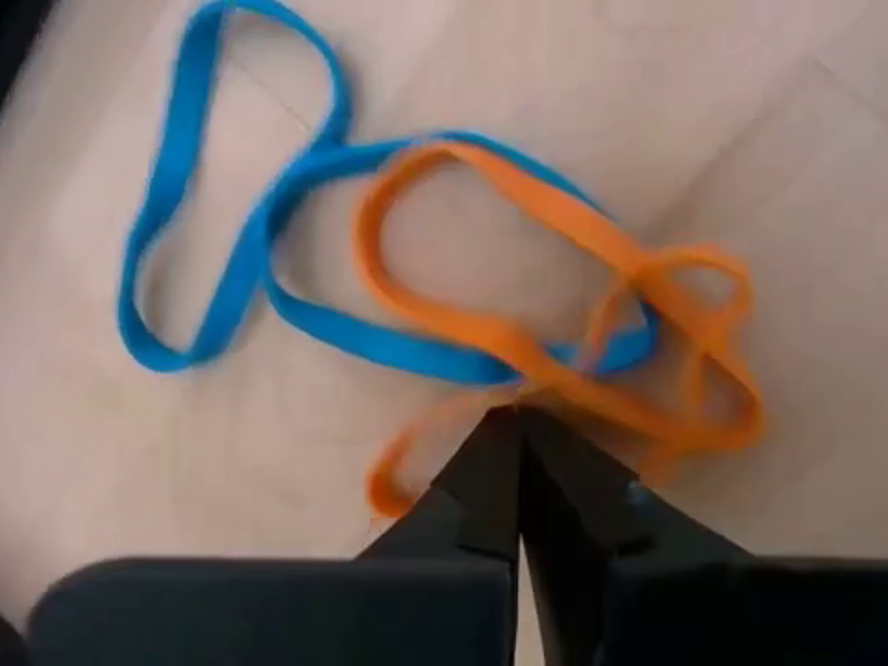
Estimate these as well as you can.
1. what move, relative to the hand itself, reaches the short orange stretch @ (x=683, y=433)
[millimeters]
right 25 mm, up 8 mm, back 11 mm
